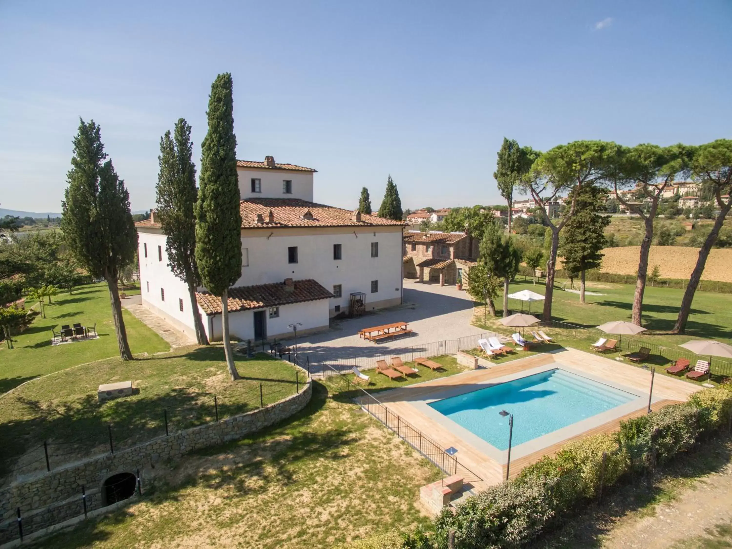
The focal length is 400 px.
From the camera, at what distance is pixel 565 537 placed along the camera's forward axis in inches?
364

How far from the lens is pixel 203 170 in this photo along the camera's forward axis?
1479cm

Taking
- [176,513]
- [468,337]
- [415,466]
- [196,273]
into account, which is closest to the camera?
[176,513]

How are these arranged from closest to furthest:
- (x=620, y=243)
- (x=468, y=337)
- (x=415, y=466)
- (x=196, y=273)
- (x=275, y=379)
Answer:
1. (x=415, y=466)
2. (x=275, y=379)
3. (x=196, y=273)
4. (x=468, y=337)
5. (x=620, y=243)

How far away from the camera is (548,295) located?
2586cm

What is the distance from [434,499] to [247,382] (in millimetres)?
8844

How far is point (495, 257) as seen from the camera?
27138 mm

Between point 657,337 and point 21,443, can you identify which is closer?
point 21,443

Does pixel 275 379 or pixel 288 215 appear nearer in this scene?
pixel 275 379

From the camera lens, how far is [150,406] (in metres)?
13.6

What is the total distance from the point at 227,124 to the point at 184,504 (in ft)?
40.3

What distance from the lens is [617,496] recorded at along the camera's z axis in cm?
1082

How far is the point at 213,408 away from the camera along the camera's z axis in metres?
13.5

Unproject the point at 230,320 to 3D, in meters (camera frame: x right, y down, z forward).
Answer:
(-7.15, 2.41, 21.00)

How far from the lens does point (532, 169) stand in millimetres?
25777

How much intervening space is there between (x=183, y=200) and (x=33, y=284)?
18.0 meters

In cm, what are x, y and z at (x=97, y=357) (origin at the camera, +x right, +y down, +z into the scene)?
(-1358, 417, 2015)

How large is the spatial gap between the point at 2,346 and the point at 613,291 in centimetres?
5073

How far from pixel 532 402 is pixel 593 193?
22.8m

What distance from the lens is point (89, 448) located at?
443 inches

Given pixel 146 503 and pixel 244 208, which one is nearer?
pixel 146 503

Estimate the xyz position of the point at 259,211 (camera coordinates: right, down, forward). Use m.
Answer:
(-6.96, -4.10, 26.06)

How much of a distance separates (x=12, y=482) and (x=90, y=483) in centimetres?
164
